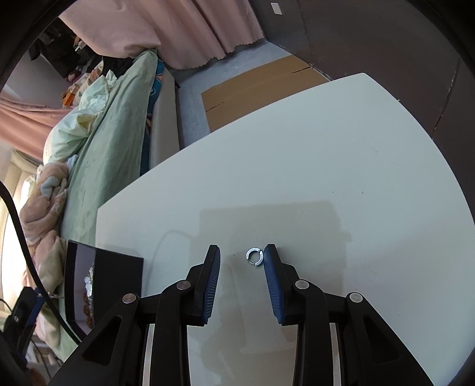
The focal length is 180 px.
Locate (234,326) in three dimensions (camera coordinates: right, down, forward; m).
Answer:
(-0.004, 0.091, 0.115)

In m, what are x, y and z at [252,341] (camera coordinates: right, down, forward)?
(0.009, 0.099, 0.106)

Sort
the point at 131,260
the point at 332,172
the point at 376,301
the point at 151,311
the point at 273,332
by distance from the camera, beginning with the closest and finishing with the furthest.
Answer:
the point at 151,311, the point at 376,301, the point at 273,332, the point at 332,172, the point at 131,260

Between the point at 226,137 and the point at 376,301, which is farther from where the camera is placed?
the point at 226,137

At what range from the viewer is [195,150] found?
189mm

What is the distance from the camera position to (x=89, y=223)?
0.825 feet

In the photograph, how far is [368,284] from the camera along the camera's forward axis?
0.295ft

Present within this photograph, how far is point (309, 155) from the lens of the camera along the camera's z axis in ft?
0.447

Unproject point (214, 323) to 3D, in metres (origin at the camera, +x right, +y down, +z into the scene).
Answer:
(-0.020, 0.094, 0.121)

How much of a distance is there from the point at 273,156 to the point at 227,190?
4.9cm

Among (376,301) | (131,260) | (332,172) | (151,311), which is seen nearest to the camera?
(151,311)

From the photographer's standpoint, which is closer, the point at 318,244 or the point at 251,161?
the point at 318,244

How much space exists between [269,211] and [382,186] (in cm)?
9.1

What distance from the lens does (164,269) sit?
15.4 cm

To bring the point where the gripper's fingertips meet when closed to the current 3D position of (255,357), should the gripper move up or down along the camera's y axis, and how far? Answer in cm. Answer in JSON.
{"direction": "down", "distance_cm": 7.6}

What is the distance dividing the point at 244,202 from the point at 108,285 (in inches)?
5.69

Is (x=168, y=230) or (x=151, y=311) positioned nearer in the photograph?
(x=151, y=311)

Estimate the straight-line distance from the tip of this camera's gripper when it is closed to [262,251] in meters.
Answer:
0.015

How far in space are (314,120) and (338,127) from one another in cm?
2.4

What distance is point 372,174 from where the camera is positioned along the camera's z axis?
110 millimetres

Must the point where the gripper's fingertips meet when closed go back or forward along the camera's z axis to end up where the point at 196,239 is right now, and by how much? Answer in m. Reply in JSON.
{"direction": "forward", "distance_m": 0.022}

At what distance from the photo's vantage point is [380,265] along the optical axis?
0.296 ft

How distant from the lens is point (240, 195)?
14.9 centimetres

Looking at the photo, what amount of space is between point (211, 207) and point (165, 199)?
6.1 cm

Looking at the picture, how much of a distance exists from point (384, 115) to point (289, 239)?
0.148m

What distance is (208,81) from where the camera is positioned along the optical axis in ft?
3.493

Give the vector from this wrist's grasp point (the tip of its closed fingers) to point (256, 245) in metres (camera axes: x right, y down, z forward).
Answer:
(0.011, -0.006, 0.001)
